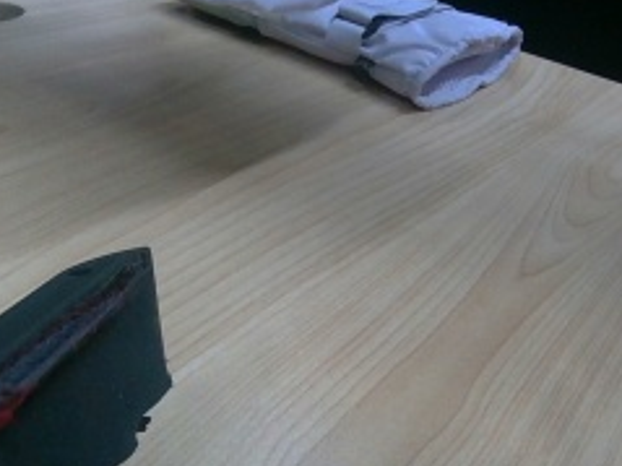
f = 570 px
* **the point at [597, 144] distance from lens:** 29.1 cm
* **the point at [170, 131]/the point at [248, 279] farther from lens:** the point at [170, 131]
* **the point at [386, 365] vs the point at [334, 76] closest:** the point at [386, 365]
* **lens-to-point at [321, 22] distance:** 34.1 cm
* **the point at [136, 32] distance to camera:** 39.2 cm
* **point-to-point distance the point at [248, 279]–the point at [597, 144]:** 21.1 cm
